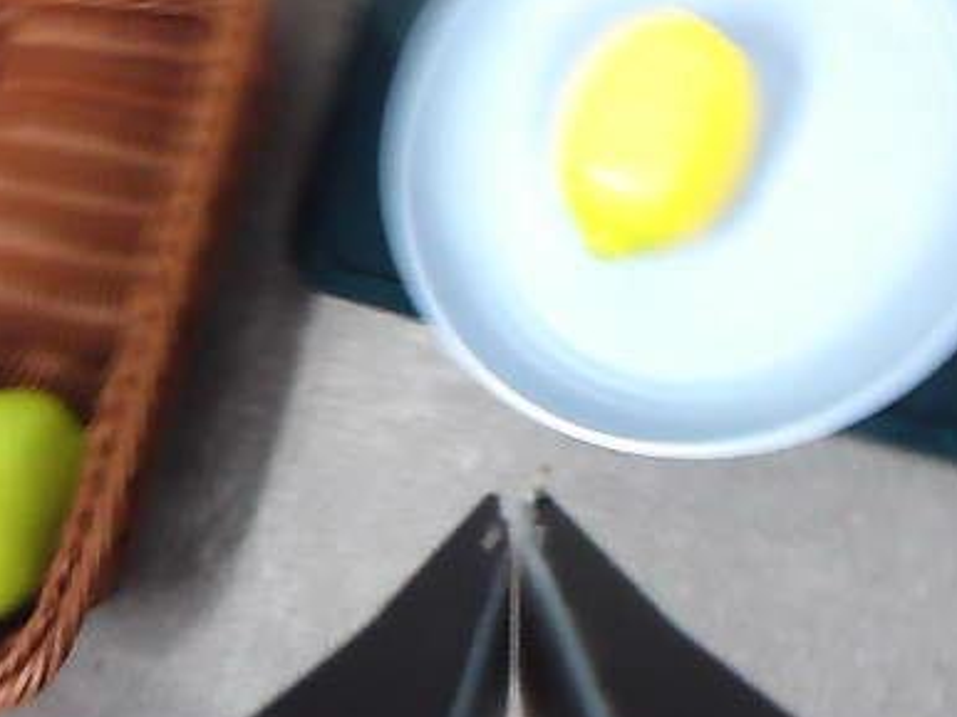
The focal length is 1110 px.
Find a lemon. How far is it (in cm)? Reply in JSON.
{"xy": [658, 135], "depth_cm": 31.2}
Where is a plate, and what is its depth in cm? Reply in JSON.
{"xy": [868, 246], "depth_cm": 33.4}
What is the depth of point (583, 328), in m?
0.359
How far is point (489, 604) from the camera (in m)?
0.101
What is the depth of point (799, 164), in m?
0.348
